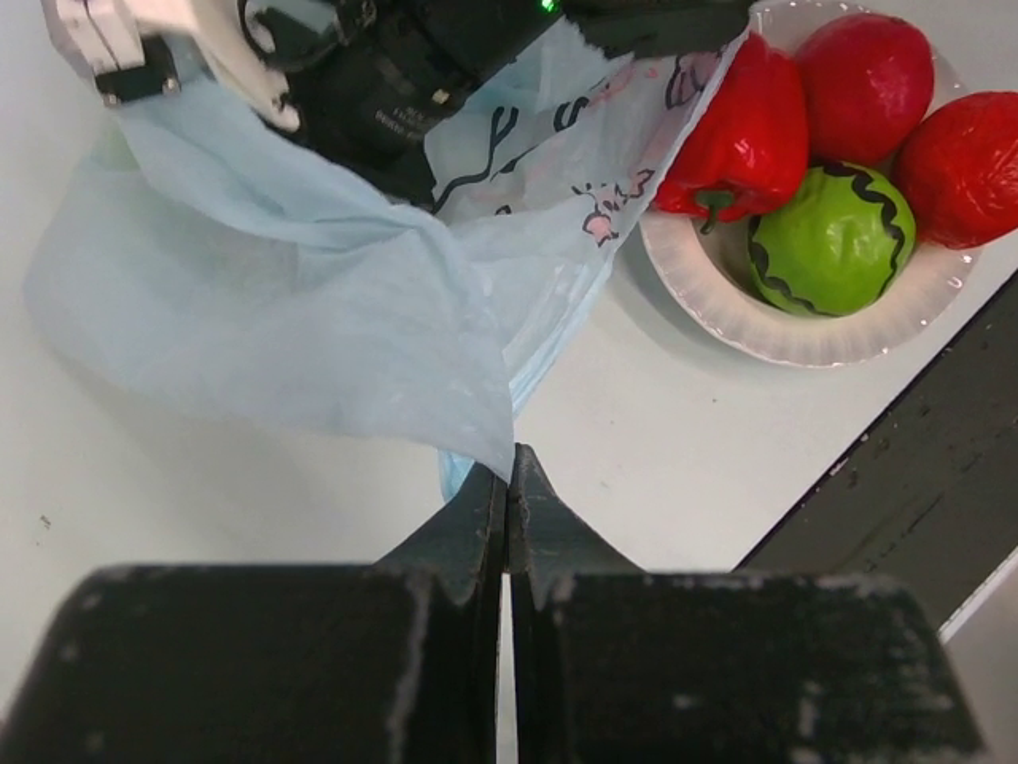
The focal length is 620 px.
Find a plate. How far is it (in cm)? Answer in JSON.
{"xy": [705, 269], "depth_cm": 35.1}
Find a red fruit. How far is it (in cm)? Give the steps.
Position in the image: (867, 62)
Edge pixels: (806, 100), (934, 77)
Size in the image = √((934 − 806)² + (100 − 77)²) = 130 px
True size ≈ 6.5 cm
Distance from the camera = focal length × true size ÷ size in the image = 620 × 6.5 ÷ 130 = 31.0 cm
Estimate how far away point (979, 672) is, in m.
0.390
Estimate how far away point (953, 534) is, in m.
0.387
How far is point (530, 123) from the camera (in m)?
0.351
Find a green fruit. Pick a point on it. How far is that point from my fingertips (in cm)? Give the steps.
Where the fingertips would meet: pixel (508, 448), depth ≈ 14.9 cm
Green fruit: pixel (829, 253), depth ≈ 30.5 cm
Ahead = object depth − fingertip depth = 30.5 − 14.9 = 15.6 cm
Right of the fingertips ≈ 15.6 cm
Down from the fingertips ≈ -7.7 cm
Distance = √(ahead² + right² + down²) = √(15.6² + 15.6² + (-7.7)²) = 23.4 cm
